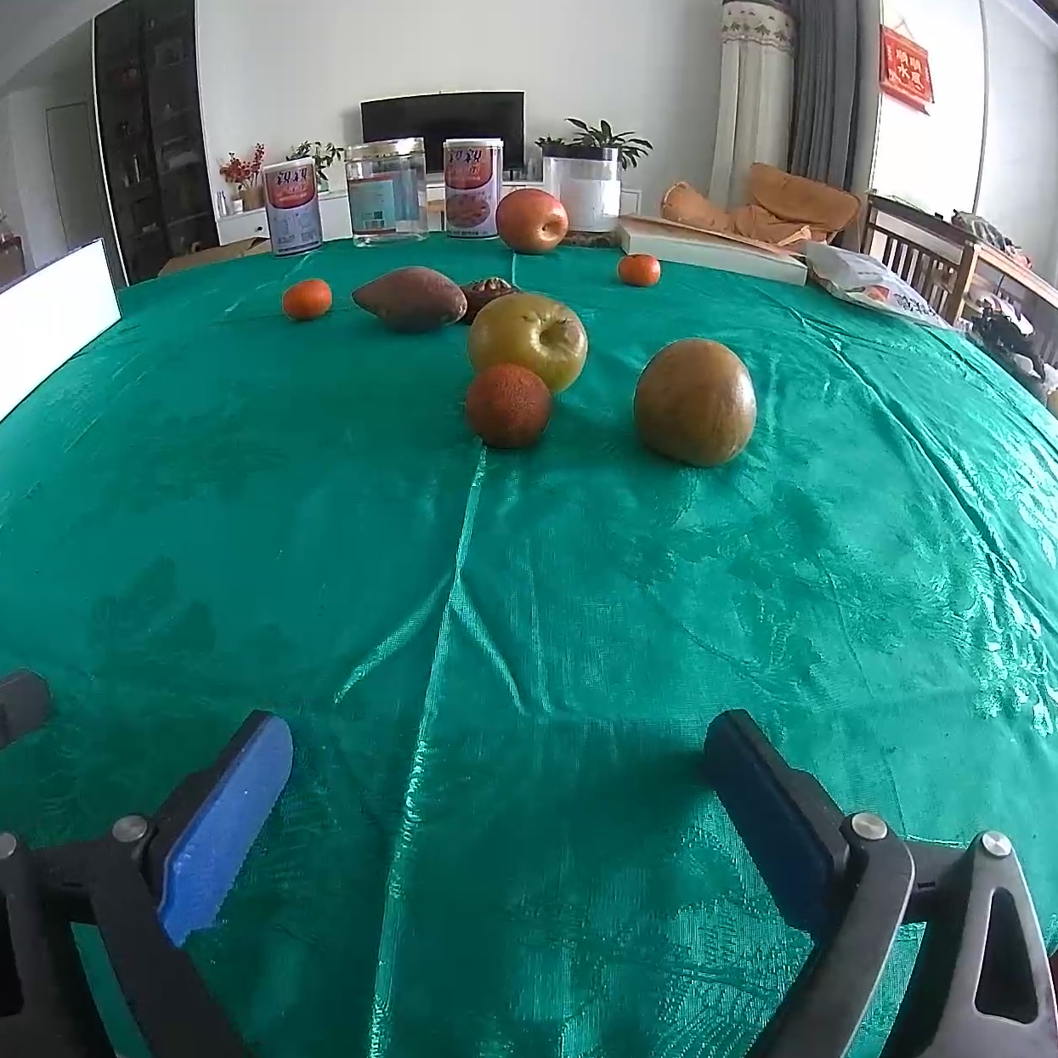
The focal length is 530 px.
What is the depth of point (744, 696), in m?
0.121
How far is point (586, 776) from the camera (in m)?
0.109
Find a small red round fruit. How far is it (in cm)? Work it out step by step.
Position in the image: (507, 404)
Opposite edges: (465, 406), (552, 406)
Span in pixels = 552 - 465 = 87 px
Real span ≈ 3.3 cm
Depth = focal length × real span / span in pixels = 530 × 3.3 / 87 = 20.1 cm
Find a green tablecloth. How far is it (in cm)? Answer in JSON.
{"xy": [401, 512], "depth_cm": 17.1}
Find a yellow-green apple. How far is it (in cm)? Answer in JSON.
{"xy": [528, 340], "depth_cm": 19.4}
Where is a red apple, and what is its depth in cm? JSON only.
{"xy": [530, 220], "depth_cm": 40.2}
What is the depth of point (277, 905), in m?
0.086
